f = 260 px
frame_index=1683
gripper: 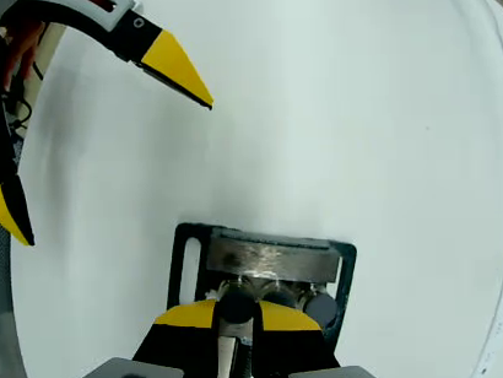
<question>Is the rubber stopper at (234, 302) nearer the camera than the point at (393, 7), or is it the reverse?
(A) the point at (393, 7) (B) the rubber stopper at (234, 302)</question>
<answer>B</answer>
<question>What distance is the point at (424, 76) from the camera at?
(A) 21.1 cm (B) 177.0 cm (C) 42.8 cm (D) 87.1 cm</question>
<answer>A</answer>
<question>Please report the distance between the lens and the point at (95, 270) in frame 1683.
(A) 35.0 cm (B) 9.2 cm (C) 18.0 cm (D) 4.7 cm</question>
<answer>C</answer>
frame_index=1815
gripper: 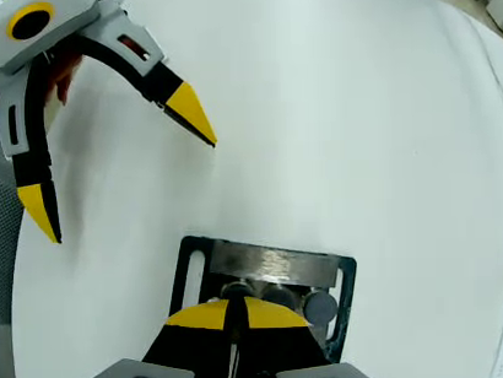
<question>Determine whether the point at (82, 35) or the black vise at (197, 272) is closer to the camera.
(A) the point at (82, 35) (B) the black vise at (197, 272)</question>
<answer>A</answer>
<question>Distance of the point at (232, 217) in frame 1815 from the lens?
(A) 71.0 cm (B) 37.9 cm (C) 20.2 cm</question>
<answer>C</answer>
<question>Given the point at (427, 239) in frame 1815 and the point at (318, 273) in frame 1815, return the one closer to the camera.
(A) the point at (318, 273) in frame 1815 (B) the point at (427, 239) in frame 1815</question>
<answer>A</answer>
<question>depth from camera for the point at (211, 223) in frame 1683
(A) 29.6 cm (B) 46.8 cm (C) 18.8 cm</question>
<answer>C</answer>
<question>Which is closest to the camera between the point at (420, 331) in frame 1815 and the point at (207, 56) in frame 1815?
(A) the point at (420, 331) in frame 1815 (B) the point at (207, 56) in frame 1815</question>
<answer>A</answer>
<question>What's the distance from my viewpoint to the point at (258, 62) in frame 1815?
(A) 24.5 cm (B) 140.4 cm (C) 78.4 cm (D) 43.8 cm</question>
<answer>A</answer>
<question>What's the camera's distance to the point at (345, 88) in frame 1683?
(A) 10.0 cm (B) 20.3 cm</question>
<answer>B</answer>
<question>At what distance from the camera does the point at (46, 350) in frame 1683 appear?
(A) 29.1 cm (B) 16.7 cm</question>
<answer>B</answer>
